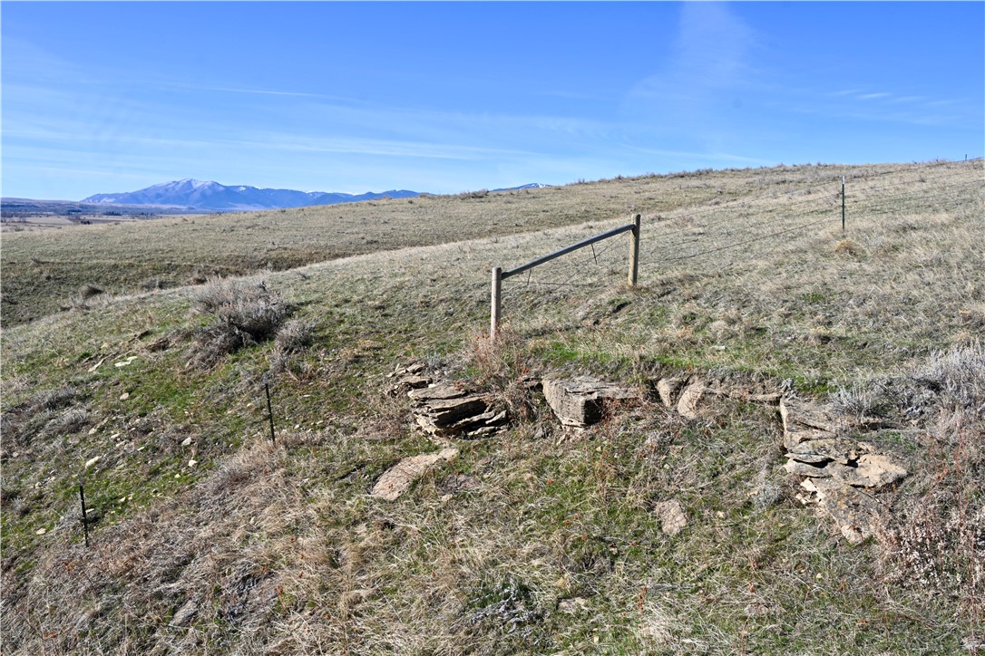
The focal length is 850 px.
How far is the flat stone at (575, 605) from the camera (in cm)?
860.4
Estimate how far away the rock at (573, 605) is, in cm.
860.4
